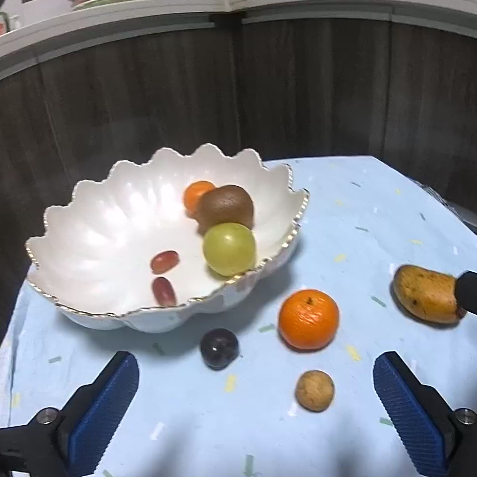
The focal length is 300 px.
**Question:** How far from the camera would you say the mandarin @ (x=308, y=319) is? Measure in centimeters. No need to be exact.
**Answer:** The depth is 21 centimeters.

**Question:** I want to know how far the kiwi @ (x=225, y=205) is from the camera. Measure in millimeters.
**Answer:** Roughly 294 millimeters from the viewpoint.

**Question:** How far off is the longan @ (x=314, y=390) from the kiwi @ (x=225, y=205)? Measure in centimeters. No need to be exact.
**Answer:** Just about 20 centimeters.

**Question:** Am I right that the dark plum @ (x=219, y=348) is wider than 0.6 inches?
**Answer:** Yep

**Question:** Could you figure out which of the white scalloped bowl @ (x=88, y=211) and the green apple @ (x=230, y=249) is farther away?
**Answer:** I think the white scalloped bowl.

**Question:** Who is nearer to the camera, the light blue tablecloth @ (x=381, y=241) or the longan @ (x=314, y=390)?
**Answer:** That's the longan.

